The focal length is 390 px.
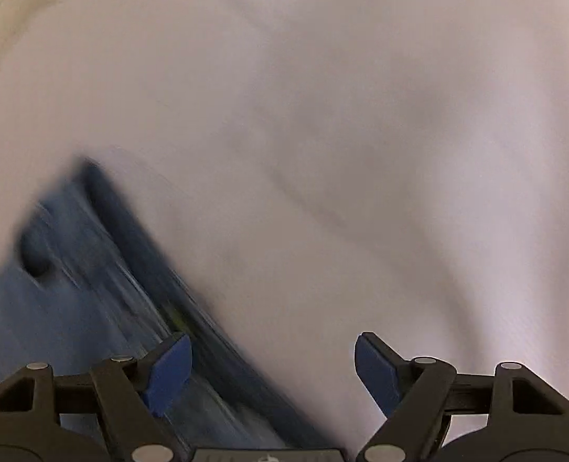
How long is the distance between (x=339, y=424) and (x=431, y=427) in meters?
0.106

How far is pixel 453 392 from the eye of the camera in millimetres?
80

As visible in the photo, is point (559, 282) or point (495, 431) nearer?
point (495, 431)

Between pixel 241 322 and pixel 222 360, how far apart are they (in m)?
0.022

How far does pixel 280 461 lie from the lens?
55 mm

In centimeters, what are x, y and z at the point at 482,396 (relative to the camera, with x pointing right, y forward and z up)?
(4.7, 7.8, -3.8)

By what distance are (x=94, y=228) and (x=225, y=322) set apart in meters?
0.131

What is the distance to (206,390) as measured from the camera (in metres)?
0.183

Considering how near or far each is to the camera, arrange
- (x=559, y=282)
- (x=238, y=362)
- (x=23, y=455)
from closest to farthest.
(x=23, y=455)
(x=559, y=282)
(x=238, y=362)

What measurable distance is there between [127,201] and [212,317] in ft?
0.387

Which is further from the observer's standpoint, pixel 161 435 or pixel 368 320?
pixel 368 320

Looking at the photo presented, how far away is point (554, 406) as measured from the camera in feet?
0.210

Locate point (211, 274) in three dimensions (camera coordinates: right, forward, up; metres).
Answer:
(-0.042, 0.220, -0.024)

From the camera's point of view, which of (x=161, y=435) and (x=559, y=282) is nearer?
(x=161, y=435)

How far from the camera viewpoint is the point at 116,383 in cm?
7.8

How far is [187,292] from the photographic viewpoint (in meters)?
0.221

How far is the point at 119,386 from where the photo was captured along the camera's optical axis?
0.077 meters

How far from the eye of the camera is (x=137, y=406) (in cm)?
6.9

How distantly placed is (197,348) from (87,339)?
89mm

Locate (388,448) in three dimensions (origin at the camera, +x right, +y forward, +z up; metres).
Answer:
(0.018, 0.057, -0.036)

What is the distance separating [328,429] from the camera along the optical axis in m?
0.158

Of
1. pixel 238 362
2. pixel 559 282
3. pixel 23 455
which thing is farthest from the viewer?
pixel 238 362
